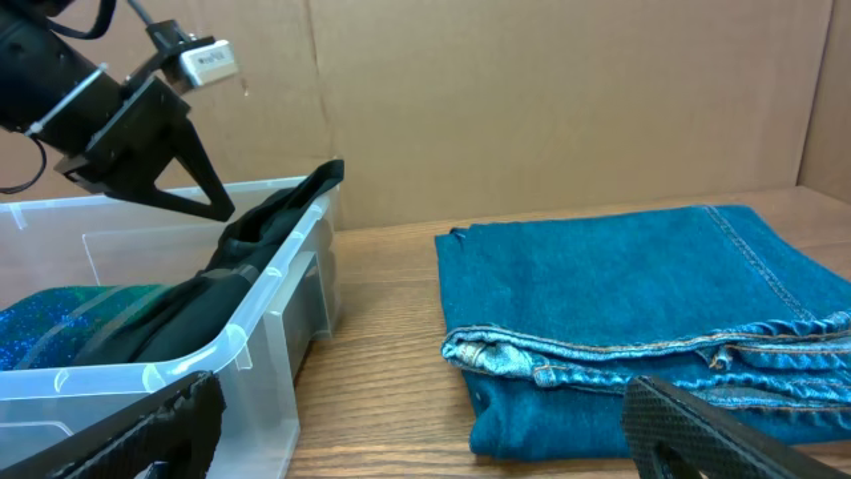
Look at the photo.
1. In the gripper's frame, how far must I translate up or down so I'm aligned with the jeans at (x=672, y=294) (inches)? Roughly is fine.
Shift 4 inches down.
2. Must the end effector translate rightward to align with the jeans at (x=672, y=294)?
Yes
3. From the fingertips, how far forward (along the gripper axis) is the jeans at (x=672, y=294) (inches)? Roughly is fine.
8 inches more.
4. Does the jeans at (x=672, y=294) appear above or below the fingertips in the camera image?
In the camera image, the jeans at (x=672, y=294) is above the fingertips.
